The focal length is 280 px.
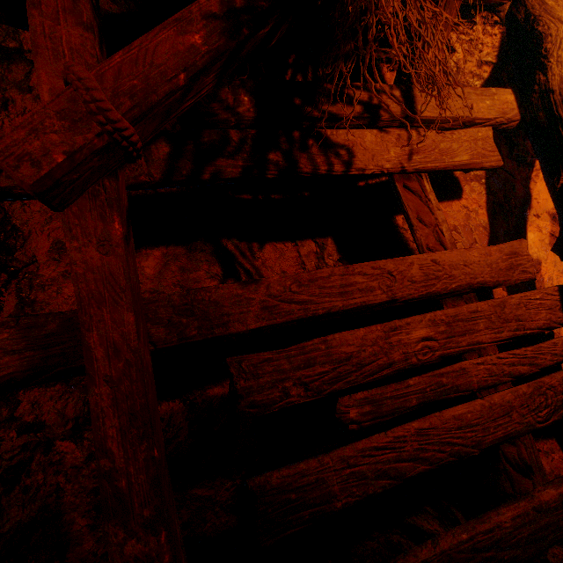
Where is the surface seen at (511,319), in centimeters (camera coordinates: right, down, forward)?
(128, 21, 157)

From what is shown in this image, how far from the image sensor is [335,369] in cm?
128

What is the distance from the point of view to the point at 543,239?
2.21 metres

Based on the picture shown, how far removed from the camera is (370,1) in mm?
1101

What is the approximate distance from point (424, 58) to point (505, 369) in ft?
5.07

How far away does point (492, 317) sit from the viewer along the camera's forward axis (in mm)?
1539

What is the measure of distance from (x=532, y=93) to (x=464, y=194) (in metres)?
0.67

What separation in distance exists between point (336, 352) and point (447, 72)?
1525 mm

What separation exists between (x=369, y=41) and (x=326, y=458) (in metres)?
1.72

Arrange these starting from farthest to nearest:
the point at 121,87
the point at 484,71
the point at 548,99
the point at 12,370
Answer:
1. the point at 484,71
2. the point at 548,99
3. the point at 12,370
4. the point at 121,87

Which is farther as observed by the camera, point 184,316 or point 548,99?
point 548,99

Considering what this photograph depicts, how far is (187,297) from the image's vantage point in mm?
1145

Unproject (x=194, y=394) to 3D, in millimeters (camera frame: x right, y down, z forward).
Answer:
(-433, 565, 1407)

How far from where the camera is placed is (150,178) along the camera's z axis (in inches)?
46.4

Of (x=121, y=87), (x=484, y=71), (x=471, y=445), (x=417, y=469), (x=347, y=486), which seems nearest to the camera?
(x=121, y=87)

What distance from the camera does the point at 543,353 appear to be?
1.60m

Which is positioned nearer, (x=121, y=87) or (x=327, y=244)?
(x=121, y=87)

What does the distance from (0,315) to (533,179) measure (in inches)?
135

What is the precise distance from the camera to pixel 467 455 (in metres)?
1.39

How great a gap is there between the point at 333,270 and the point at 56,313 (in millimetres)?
1125

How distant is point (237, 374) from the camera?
1.17 meters

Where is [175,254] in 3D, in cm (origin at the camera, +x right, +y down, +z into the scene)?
(-57, -15, 153)
